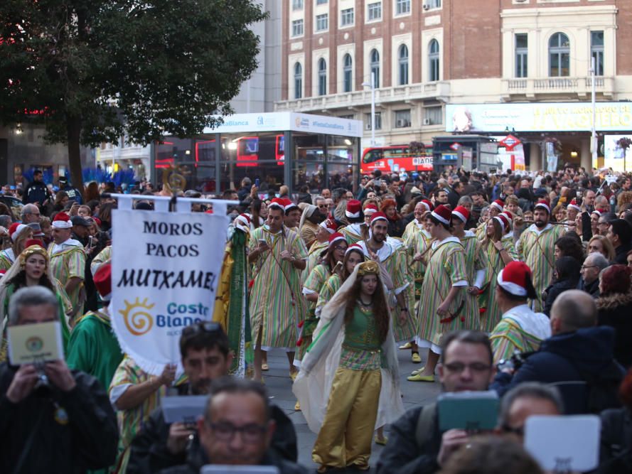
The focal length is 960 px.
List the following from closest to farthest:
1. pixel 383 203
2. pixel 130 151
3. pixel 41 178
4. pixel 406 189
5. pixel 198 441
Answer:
pixel 198 441
pixel 383 203
pixel 41 178
pixel 406 189
pixel 130 151

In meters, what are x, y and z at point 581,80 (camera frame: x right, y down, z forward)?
(16.69, -9.84, 60.56)

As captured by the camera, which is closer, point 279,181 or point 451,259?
point 451,259

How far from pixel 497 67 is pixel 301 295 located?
55266 mm

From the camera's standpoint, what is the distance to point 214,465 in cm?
313

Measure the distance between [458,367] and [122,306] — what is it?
169 centimetres

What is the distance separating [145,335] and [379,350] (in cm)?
330

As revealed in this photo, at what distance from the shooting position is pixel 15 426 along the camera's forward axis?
13.1 feet

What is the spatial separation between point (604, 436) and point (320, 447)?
11.3ft

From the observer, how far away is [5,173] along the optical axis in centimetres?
3932

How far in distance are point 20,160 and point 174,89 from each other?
18557 millimetres

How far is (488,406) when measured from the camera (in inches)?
141

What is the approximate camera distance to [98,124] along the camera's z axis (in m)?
22.3

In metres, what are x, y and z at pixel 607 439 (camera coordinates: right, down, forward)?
(1.28, 0.89, 4.24)

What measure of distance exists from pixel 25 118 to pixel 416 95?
1767 inches

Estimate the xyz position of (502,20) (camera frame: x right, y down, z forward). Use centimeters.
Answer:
(1231, -1423, 6334)

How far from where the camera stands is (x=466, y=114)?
200 feet

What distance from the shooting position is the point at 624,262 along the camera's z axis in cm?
1015

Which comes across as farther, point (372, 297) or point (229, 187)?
point (229, 187)

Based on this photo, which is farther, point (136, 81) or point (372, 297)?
point (136, 81)

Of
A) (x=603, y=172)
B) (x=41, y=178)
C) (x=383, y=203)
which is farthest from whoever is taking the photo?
(x=603, y=172)

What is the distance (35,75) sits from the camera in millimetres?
20490

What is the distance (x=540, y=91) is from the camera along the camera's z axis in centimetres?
6167
